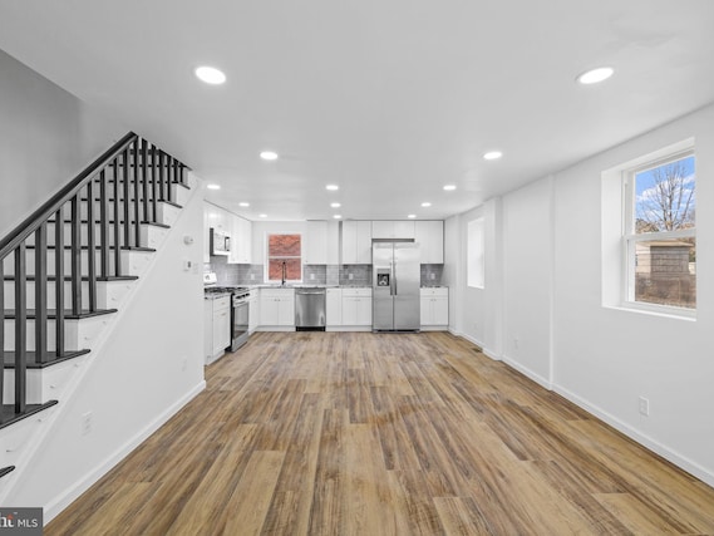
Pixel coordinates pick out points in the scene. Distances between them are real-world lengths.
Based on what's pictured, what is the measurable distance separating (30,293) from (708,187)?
14.6 ft

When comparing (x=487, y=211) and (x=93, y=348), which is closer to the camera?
(x=93, y=348)

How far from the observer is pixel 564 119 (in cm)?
240

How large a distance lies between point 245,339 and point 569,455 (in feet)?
16.5

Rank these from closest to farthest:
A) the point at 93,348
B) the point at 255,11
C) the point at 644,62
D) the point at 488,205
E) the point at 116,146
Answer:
the point at 255,11
the point at 644,62
the point at 93,348
the point at 116,146
the point at 488,205

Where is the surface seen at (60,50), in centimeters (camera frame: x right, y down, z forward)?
(-140, -103, 165)

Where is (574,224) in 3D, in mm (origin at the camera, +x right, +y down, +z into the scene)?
(2168, -436, 3476)

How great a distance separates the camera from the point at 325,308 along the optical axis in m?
7.32

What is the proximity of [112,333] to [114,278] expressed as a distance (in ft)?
1.21

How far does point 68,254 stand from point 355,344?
435cm

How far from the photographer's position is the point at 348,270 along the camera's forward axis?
7934 mm

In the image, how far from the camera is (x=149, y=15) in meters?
1.42

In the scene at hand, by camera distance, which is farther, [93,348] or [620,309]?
[620,309]

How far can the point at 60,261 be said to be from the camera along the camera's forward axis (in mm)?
1904

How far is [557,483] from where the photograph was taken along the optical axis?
84.4 inches

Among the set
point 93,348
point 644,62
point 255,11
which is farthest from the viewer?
point 93,348

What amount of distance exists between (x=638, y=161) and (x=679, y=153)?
10.2 inches

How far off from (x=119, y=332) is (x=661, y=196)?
4.19 metres

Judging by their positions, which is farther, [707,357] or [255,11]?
[707,357]

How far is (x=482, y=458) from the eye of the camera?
242 centimetres

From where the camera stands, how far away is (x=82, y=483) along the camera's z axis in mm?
2052

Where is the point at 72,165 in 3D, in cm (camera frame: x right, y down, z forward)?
(-247, -89, 303)

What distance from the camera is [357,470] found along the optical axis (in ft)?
7.56
